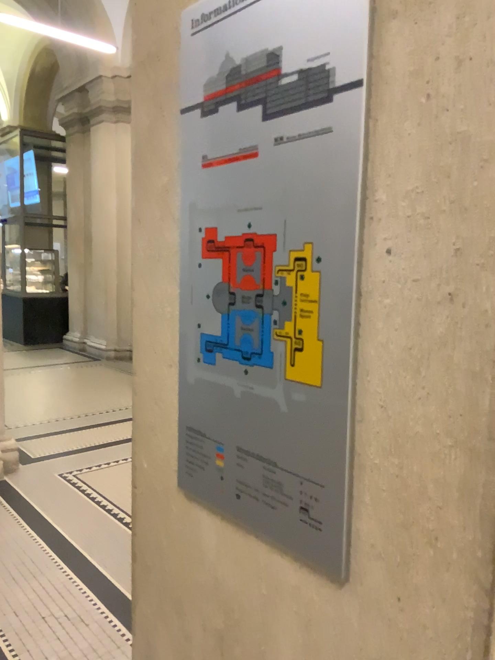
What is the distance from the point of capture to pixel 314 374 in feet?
2.61

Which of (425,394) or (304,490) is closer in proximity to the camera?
(425,394)

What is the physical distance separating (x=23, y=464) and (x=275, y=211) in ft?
13.5

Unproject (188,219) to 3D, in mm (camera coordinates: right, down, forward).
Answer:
(-109, -193, 1014)

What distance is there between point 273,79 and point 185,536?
864 millimetres

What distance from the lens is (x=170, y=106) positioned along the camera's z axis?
1.07 m

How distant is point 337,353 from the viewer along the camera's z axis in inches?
29.8

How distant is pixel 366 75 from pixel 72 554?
301cm

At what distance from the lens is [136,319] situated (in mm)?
1216

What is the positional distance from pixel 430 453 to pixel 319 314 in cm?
24

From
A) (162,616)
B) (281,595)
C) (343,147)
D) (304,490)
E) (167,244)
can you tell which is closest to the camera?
(343,147)

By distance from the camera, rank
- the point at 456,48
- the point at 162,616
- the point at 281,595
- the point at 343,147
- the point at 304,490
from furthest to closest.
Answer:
the point at 162,616
the point at 281,595
the point at 304,490
the point at 343,147
the point at 456,48

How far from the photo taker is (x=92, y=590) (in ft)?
8.78

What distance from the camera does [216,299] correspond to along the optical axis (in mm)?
958

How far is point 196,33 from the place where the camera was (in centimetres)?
96

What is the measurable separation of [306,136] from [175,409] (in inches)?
23.0

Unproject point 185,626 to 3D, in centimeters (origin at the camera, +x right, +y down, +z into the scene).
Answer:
(-12, 62, 112)

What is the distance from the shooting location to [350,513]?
2.53 feet

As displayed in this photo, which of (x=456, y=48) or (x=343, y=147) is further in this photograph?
(x=343, y=147)

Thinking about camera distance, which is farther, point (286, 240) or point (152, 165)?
point (152, 165)

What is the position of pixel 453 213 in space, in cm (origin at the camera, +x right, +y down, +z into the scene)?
(24, -13, 63)

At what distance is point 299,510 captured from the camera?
0.83 meters

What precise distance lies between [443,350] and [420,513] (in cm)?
21
